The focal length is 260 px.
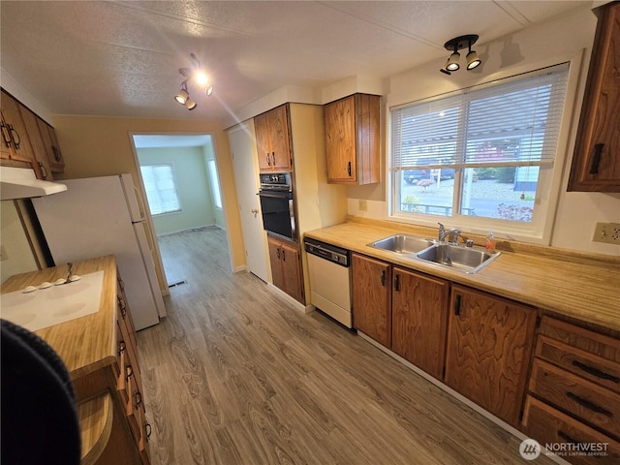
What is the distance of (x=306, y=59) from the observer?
1764mm

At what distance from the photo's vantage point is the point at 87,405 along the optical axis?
1.03 meters

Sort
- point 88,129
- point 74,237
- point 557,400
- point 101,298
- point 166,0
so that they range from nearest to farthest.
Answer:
point 166,0 < point 557,400 < point 101,298 < point 74,237 < point 88,129

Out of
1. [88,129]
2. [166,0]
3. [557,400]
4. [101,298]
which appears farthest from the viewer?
[88,129]

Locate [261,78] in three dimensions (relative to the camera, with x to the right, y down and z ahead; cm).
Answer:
(-40, -124, 209)

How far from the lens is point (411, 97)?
218 cm

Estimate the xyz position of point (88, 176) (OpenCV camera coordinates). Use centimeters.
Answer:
(-249, -63, 291)

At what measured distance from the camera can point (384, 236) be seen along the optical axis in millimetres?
2391

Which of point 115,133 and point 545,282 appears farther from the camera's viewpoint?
point 115,133

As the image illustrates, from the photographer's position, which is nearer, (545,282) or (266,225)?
(545,282)

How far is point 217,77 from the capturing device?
200cm

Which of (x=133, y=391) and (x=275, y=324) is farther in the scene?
(x=275, y=324)

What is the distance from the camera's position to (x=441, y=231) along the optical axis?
2062 millimetres

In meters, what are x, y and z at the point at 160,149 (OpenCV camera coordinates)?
(-3.77, -2.08, 6.52)

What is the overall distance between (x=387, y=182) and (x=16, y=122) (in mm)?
2795

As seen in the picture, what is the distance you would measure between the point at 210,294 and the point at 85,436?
263 centimetres

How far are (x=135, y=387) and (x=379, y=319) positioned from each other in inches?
66.8

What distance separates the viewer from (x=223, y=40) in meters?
1.42

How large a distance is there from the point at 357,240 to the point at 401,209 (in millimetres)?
619

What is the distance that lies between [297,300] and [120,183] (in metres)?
2.15

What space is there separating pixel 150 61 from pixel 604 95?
94.2 inches

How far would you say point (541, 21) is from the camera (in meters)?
1.49

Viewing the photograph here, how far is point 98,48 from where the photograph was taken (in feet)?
4.64
